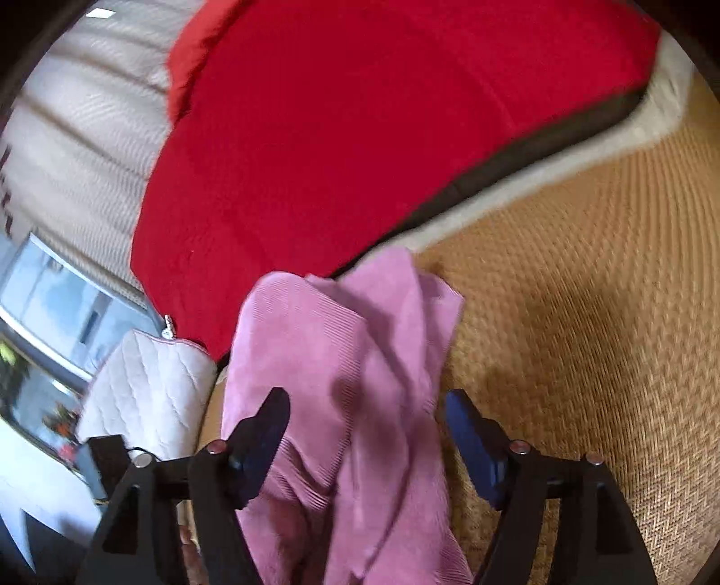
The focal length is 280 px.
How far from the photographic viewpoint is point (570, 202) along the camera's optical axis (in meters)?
0.181

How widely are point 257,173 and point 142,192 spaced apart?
811mm

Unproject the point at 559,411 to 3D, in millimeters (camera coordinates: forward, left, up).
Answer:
(124, -112, -55)

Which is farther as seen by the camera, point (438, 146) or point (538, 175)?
point (438, 146)

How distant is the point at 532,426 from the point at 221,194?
0.608 m

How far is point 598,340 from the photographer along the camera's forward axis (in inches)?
4.81

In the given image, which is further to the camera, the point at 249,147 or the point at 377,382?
the point at 249,147

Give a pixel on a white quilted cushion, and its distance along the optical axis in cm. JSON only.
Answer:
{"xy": [149, 387], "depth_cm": 73.5}

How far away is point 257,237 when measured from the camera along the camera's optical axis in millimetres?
482

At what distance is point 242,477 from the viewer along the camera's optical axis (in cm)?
6.6

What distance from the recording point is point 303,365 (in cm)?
18.5

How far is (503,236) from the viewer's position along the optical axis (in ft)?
0.736

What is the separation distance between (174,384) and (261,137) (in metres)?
0.645

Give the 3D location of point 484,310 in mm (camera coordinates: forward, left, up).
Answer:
(202, -94, 5)

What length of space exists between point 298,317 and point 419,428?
11.6 cm

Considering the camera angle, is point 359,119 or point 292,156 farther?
point 292,156

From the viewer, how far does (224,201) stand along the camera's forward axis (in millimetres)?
479

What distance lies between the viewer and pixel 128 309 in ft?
3.765
